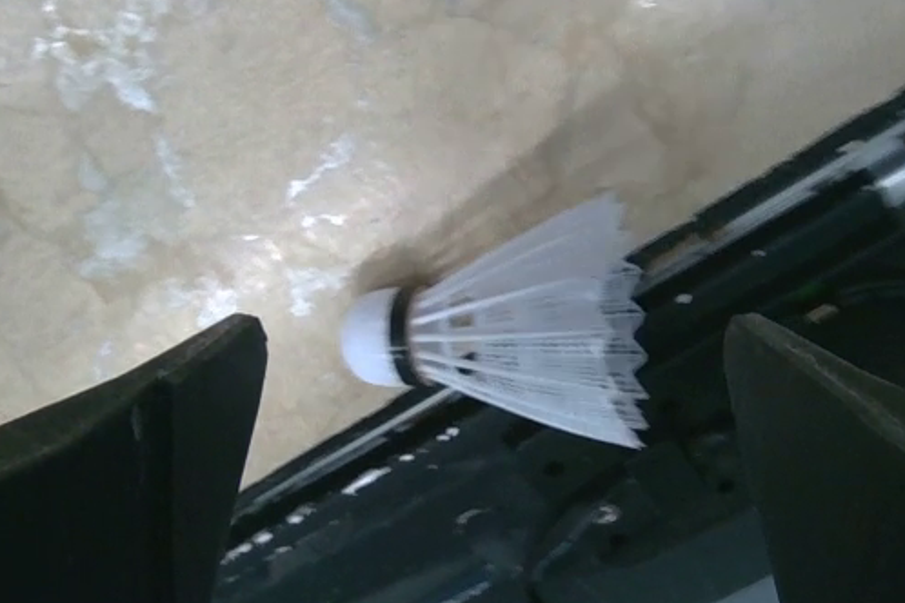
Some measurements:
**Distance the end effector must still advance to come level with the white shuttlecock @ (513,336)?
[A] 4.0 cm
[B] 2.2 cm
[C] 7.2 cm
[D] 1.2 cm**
[B]

